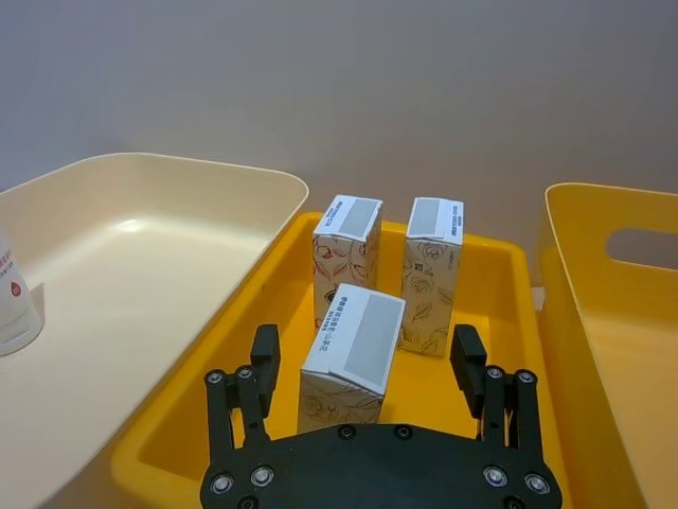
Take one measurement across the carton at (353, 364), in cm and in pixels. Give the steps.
Actual size ≈ 3.4 cm
Edge pixels: (309, 354), (389, 373)
Size in the image = √((389 − 309)² + (373 − 354)²) = 82 px
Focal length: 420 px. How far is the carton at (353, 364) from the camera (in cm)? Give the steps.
Distance from the camera = focal length × actual size ÷ size in the image = 420 × 3.4 ÷ 82 = 17.4 cm
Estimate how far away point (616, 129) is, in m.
0.310
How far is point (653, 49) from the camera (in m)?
0.279
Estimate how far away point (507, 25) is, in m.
0.295
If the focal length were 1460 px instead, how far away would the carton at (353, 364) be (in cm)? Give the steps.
Distance from the camera = focal length × actual size ÷ size in the image = 1460 × 3.4 ÷ 82 = 60.5 cm
